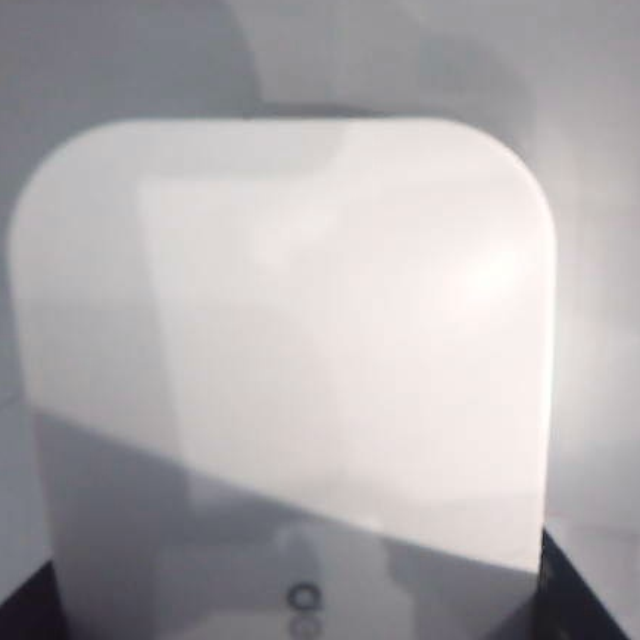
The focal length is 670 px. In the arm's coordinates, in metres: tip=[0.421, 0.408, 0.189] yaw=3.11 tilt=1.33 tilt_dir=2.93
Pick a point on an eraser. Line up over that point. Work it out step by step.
Eraser: at (286, 347)
Going straight down, the gripper lands at: (318, 545)
Error right in the picture ≈ 0.009 m, ignoring height (the point only appears left of the landing spot because of the viewpoint)
Error up in the picture ≈ 0.030 m
Picture right, in the arm's axes = (cos(yaw), sin(yaw)) = (cos(3.11), sin(3.11)) = (-1.000, 0.032)
Picture up, in the arm's axes = (-sin(yaw), cos(yaw)) = (-0.032, -1.000)
Move = error right * picture right + error up * picture up = 0.009 * (-1.000, 0.032) + 0.030 * (-0.032, -1.000) = (-0.010, -0.030) m
New position = tip + move = (0.421, 0.408) + (-0.010, -0.030) = (0.411, 0.378) m
Distance to move = sqrt((-0.010)^2 + (-0.030)^2) = 0.032 m
Lined up before moving (within 0.02 m)? 0.032 >= 0.02, so no
